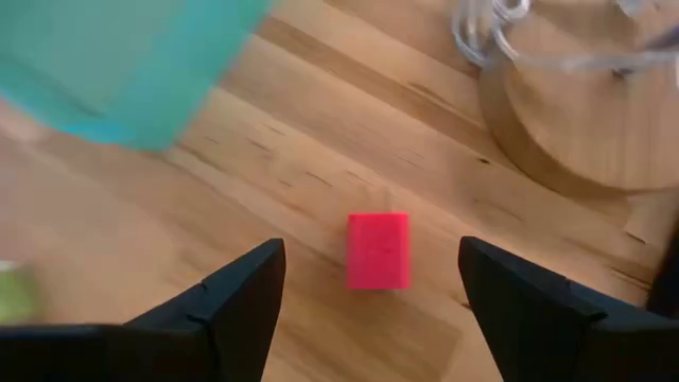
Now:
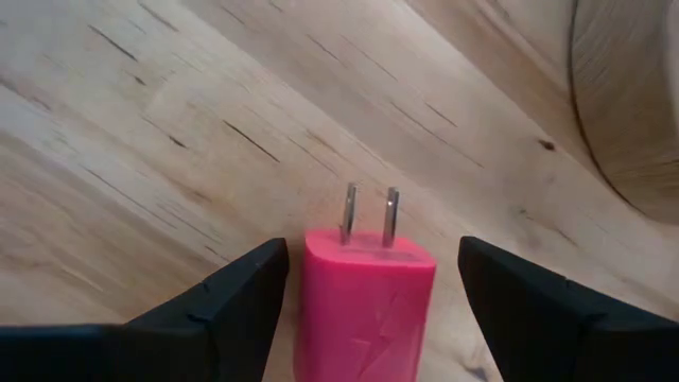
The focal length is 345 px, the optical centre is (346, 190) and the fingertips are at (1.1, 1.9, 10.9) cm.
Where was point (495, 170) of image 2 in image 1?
[454, 178]
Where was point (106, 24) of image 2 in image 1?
[252, 136]
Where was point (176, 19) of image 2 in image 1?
[282, 130]
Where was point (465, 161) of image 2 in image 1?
[434, 176]
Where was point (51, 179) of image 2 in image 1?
[228, 205]
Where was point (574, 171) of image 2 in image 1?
[503, 172]
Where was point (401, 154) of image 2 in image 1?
[396, 175]
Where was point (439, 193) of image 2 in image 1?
[422, 194]
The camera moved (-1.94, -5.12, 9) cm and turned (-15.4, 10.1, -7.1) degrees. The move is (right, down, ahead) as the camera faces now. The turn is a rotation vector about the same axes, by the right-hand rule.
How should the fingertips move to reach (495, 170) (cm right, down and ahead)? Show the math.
In image 1: (454, 178)
Lens distortion: small
Corrected for the turn = (454, 178) rotated by (15.4, -10.1, 7.1) degrees = (399, 94)
Shift in x = 399 - 495 = -96 px
Pixels from centre = 399 - 346 = 53 px
Depth = (focal length × move right - pixels from centre × move ahead) / shift = (345 × (-1.94) - 53 × 9) / (-96) = (-669.3 - 477) / (-96) = -1146.3 / (-96) = 11.9 cm
Right of the camera = (x - centre x) × depth / focal length = (495 - 346) × 11.9 / 345 = 5.1 cm
Down from the camera = (y - centre y) × depth / focal length = (170 - 190) × 11.9 / 345 = -0.7 cm
From the fingertips = (right, down, depth) - fingertips = (5.1, -0.7, 11.9) - (1.1, 1.9, 10.9) = (4.0, -2.6, 1.0) cm
Between the fingers? no
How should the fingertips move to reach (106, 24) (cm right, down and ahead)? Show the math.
In image 1: (252, 136)
Lens distortion: small
Corrected for the turn = (252, 136) rotated by (15.4, -10.1, 7.1) degrees = (185, 9)
Shift in x = 185 - 106 = 79 px
Pixels from centre = 185 - 346 = -161 px
Depth = (focal length × move right - pixels from centre × move ahead) / shift = (345 × (-1.94) - (-161) × 9) / 79 = (-669.3 - (-1449)) / 79 = 779.7 / 79 = 9.9 cm
Right of the camera = (x - centre x) × depth / focal length = (106 - 346) × 9.9 / 345 = -6.9 cm
Down from the camera = (y - centre y) × depth / focal length = (24 - 190) × 9.9 / 345 = -4.8 cm
From the fingertips = (right, down, depth) - fingertips = (-6.9, -4.8, 9.9) - (1.1, 1.9, 10.9) = (-8.0, -6.7, -1.0) cm
Between the fingers? no
